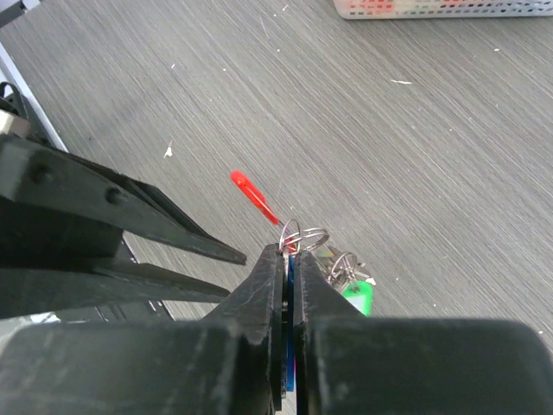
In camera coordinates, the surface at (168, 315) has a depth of 40.6 cm.
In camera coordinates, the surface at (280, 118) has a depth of 45.1 cm.
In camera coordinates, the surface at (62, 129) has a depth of 48.9 cm.
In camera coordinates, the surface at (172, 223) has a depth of 19.1 cm.
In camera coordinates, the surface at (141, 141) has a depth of 46.9 cm.
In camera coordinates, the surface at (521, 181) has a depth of 39.0 cm.
